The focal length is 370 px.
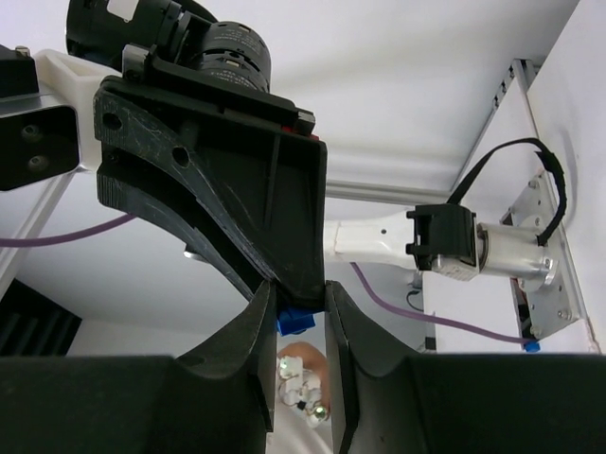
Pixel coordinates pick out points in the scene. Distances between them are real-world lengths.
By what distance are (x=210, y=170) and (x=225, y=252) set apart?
35mm

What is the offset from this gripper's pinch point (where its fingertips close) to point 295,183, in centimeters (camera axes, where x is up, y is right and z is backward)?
(4.4, -0.4, -2.6)

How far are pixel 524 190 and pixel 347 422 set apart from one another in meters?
0.547

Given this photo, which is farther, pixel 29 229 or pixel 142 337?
pixel 142 337

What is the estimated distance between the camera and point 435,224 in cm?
44.3

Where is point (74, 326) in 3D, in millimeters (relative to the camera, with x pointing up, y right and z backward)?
(-644, -1595, -2496)

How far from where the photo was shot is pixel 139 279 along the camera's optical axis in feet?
5.834

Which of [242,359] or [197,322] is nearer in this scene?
[242,359]

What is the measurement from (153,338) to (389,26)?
8.093 ft

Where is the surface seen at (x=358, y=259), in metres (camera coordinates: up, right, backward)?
(-0.037, 0.063, -0.489)

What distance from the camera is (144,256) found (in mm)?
1555

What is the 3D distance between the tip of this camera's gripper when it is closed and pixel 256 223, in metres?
0.031

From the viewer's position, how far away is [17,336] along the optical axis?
220.6cm

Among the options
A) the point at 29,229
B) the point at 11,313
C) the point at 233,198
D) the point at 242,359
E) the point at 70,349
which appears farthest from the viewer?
the point at 70,349

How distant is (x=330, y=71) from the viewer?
686 millimetres

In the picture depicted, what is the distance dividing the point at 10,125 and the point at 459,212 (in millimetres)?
416

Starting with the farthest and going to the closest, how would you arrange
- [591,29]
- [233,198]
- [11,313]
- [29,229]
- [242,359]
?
[11,313], [29,229], [591,29], [233,198], [242,359]

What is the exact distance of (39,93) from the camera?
16.9cm

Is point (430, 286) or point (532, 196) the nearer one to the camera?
point (532, 196)

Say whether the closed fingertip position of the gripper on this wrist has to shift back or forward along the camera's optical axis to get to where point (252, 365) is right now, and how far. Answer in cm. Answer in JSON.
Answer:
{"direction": "back", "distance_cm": 8.0}

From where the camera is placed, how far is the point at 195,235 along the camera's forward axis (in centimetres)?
17.0

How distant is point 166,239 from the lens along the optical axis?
54.30 inches

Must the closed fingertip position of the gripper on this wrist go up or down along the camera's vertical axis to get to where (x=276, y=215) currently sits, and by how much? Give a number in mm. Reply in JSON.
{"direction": "up", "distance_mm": 29}

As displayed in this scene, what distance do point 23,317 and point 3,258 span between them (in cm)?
193.4

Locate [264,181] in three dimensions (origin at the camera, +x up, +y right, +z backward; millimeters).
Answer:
(23, -20, -169)

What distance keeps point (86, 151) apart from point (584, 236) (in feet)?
1.503

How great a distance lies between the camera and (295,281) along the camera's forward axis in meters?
0.140
